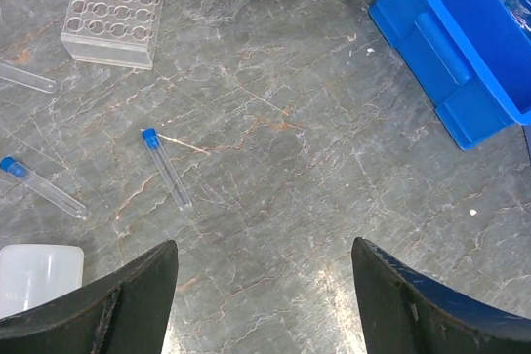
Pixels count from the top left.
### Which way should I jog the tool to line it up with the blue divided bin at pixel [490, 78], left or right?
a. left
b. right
b. right

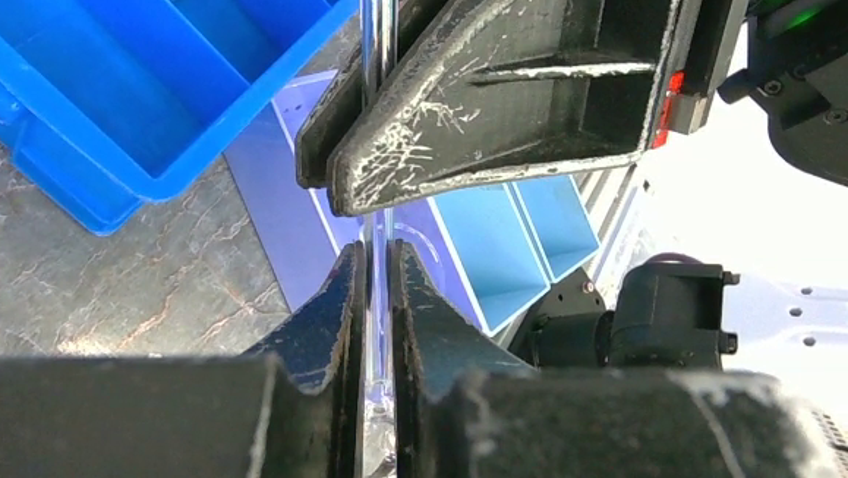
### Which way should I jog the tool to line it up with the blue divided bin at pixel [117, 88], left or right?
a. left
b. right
a. left

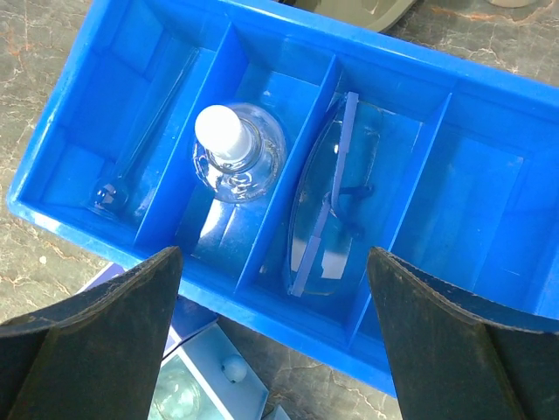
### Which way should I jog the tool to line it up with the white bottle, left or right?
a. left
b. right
a. left

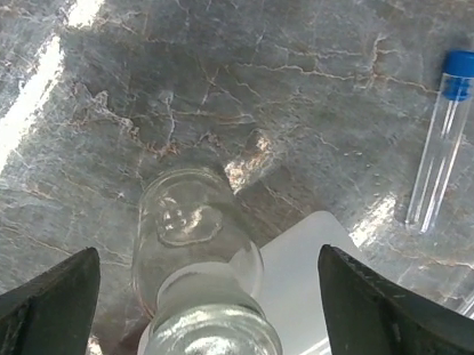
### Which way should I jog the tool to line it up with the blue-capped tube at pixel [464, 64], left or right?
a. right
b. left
a. right

